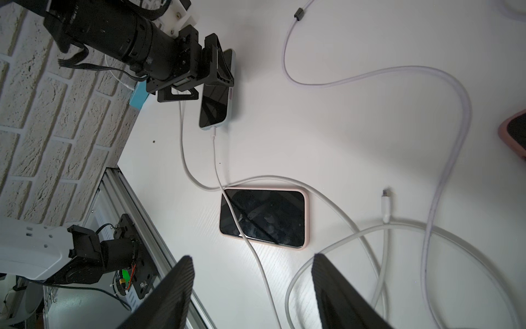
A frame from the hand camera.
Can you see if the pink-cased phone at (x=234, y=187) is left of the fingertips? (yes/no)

Yes

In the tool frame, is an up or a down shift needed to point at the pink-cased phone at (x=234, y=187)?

Down

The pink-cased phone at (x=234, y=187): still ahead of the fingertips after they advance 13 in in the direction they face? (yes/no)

No

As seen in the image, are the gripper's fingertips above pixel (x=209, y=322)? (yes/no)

Yes

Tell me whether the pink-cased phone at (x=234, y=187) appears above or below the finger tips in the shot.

Above

